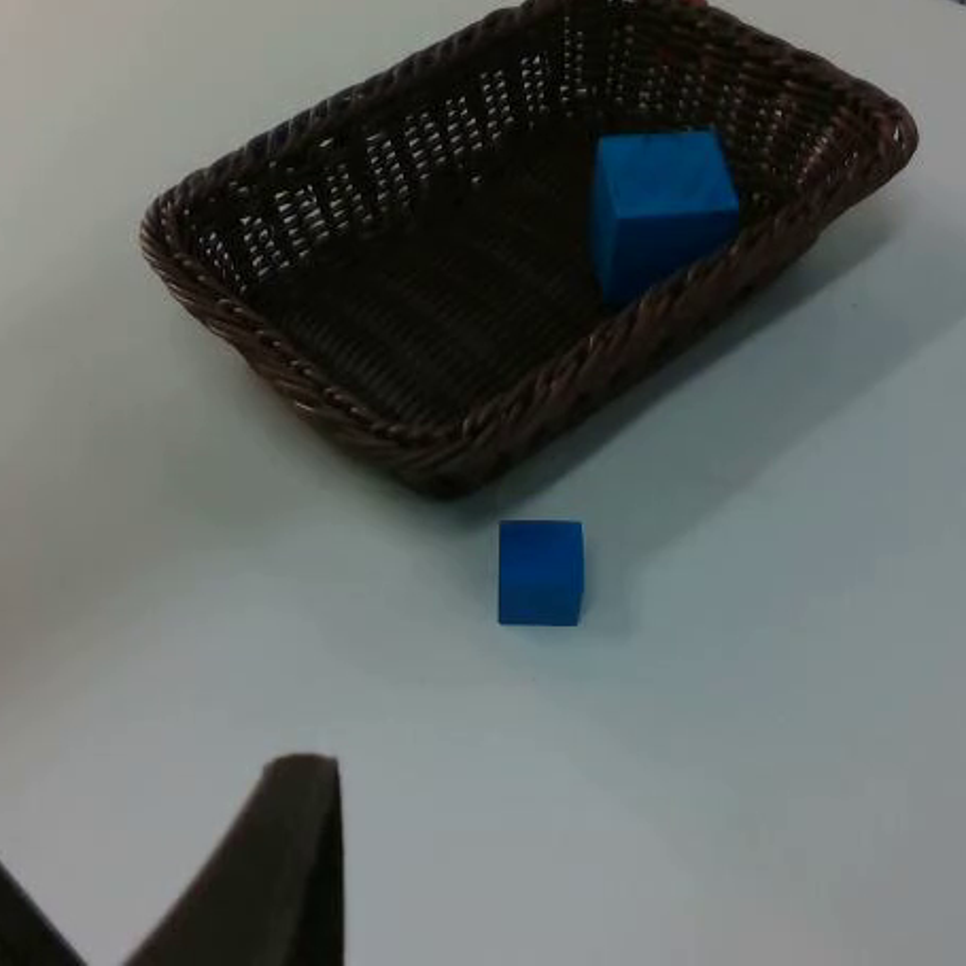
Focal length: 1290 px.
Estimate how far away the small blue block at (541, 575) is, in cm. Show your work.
Real size ≈ 3.6 cm
Edge pixels: (541, 521), (541, 623)
Size in pixels = 623 - 521 = 102 px
Distance from the camera = focal length * real size / size in pixels = 1290 * 3.6 / 102 = 45.5 cm
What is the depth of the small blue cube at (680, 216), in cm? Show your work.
Real size ≈ 6.3 cm
Edge pixels: (590, 221), (736, 213)
Size in pixels = sqrt((736 - 590)^2 + (221 - 213)^2) = 146 px
Distance from the camera = focal length * real size / size in pixels = 1290 * 6.3 / 146 = 55.7 cm
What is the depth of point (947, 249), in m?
0.589
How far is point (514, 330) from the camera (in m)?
0.552
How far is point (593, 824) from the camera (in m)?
0.412
